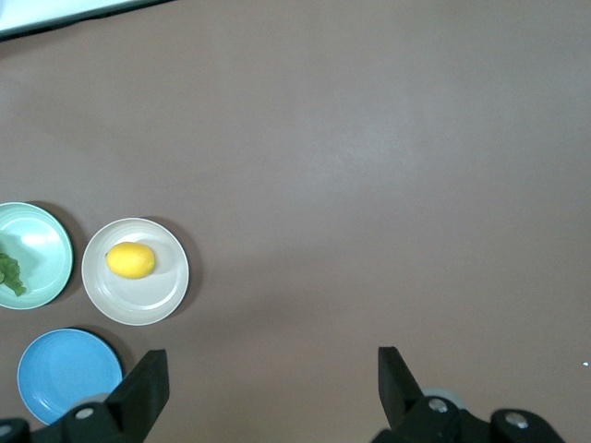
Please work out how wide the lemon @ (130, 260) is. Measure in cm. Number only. 7.8
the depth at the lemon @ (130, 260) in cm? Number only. 61.0
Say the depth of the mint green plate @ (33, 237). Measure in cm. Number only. 66.5
